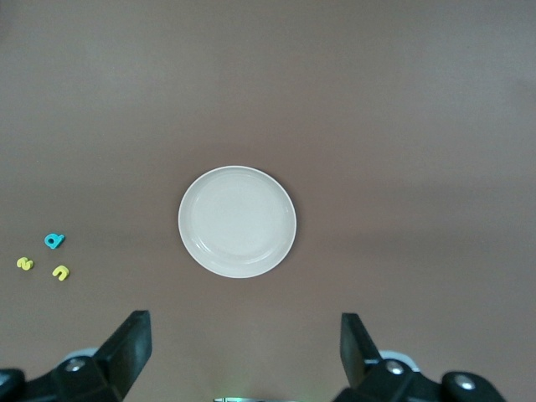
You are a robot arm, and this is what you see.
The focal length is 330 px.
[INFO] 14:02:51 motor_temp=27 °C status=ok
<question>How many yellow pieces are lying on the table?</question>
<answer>There are two yellow pieces.</answer>
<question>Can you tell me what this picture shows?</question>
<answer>A round white plate sits on a plain brownish-grey surface with a few small colourful pieces to its left and black gripper parts at the bottom edge.</answer>
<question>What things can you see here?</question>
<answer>White plate, small blue and yellow pieces, black gripper fingers</answer>
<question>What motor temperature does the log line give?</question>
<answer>The log gives a motor temperature of 27 °C.</answer>
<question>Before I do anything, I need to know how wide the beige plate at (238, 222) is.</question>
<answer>20.0 cm.</answer>
